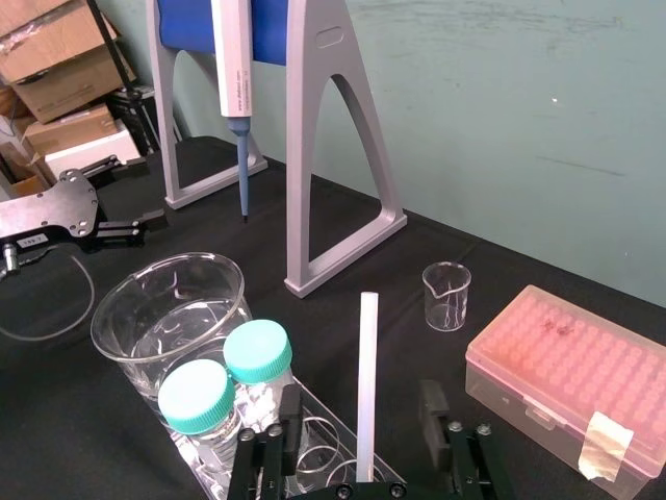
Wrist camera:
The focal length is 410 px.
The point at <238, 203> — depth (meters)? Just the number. 0.573
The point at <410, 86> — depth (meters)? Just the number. 0.724
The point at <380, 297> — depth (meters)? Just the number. 0.399
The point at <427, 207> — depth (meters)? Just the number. 0.853
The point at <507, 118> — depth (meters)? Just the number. 0.626
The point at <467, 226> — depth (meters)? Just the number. 0.801
